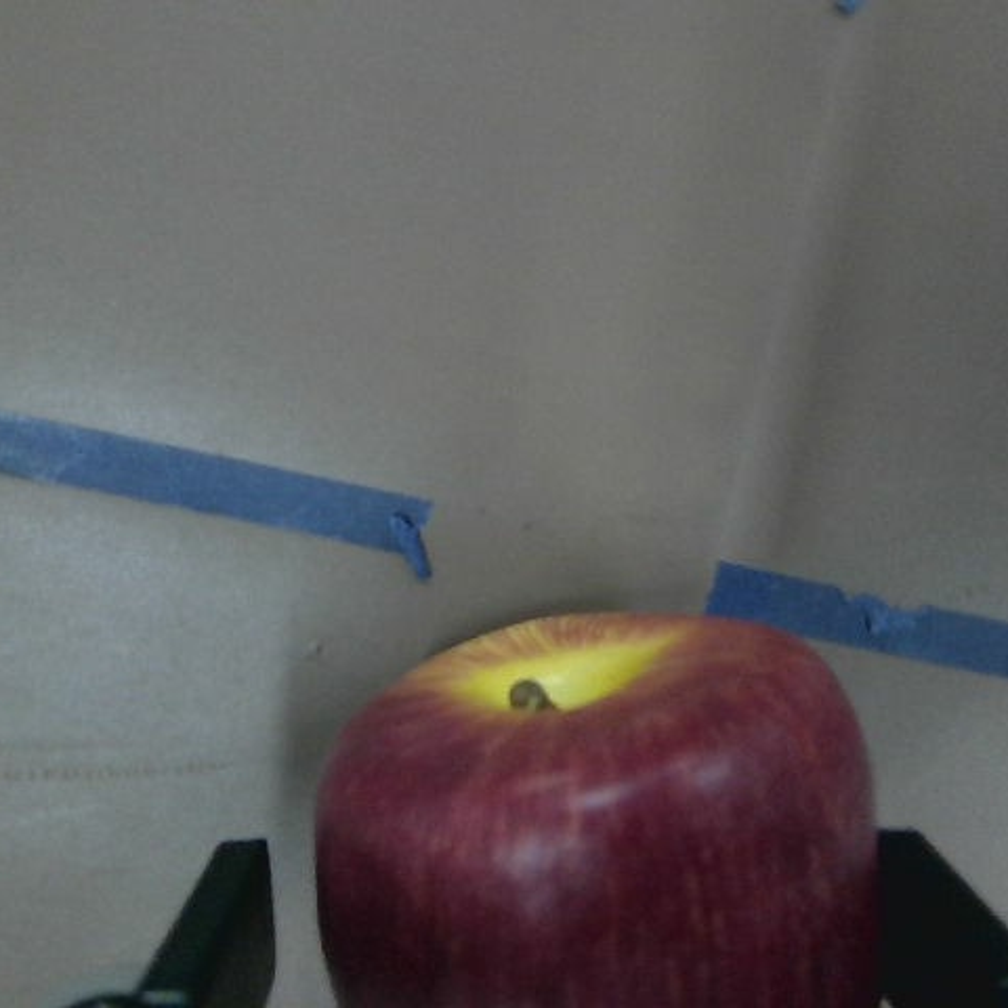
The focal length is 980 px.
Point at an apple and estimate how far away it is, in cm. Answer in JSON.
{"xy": [599, 809], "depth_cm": 11.8}
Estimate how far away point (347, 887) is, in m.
0.129
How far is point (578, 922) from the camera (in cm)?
11.4
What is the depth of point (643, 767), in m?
0.121
